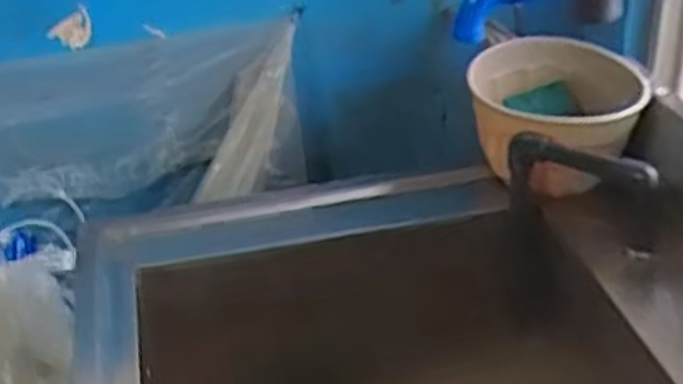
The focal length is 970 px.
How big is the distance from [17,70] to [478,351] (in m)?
0.622

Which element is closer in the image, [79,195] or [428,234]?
[428,234]

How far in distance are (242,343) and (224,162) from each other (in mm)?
219

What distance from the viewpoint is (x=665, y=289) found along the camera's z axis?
93.9cm

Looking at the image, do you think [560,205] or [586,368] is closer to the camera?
[560,205]

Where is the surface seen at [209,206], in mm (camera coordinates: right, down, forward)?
(-139, 16, 1014)

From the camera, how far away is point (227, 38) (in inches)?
42.20

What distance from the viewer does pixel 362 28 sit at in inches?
44.60

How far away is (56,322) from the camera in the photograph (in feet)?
3.522

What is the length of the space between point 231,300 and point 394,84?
0.317 m

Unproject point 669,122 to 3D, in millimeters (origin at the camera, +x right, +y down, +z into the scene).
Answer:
(307, -65, 945)

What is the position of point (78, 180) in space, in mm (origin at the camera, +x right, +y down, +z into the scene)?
(-316, -14, 1140)

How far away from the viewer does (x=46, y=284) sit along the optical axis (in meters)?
1.074

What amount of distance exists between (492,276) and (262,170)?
0.289m

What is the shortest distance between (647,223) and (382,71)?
34.4 cm

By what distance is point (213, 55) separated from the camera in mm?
1079

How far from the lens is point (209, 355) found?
1.172 metres

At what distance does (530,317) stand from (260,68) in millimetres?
411

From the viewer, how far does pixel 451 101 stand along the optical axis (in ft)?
3.896

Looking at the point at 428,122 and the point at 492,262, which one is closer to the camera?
the point at 492,262

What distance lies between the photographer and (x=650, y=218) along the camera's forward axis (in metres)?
0.983
